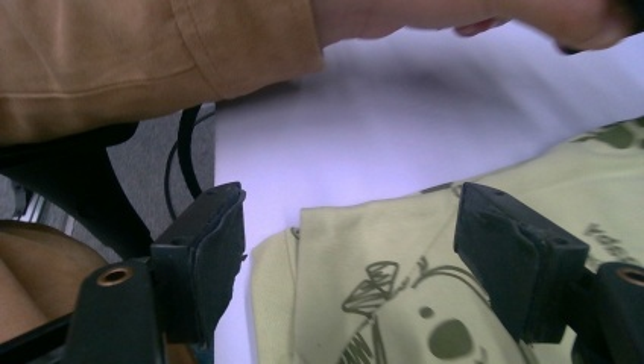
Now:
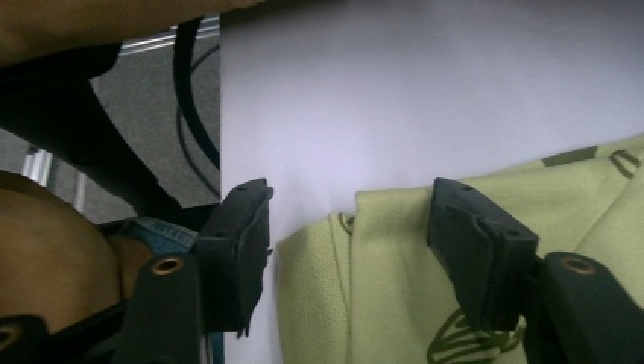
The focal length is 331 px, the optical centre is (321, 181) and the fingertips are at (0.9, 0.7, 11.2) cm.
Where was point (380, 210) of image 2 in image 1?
[320, 222]
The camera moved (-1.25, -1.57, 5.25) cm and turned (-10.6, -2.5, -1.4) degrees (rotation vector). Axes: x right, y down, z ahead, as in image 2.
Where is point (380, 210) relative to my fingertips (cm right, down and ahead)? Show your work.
Match in image 1: (320, 222)
Lens distortion: small
With the camera's turn undone = (320, 222) rotated by (10.6, 2.5, 1.4) degrees = (334, 161)
Disparity in y = 161 - 210 = -49 px
Pixels from centre = 161 - 181 = -20 px
Depth = (focal length × move down - pixels from centre × move ahead) / disparity = (331 × (-1.57) - (-20) × 5.25) / (-49) = (-519.67 - (-105)) / (-49) = -414.67 / (-49) = 8.5 cm
Right of the camera = (x - centre x) × depth / focal length = (380 - 321) × 8.5 / 331 = 1.5 cm
Down from the camera = (y - centre y) × depth / focal length = (210 - 181) × 8.5 / 331 = 0.7 cm
From the fingertips = (right, down, depth) - fingertips = (1.5, 0.7, 8.5) - (0.9, 0.7, 11.2) = (0.6, 0.0, -2.7) cm
Would the fingertips close on that exact spot? maybe
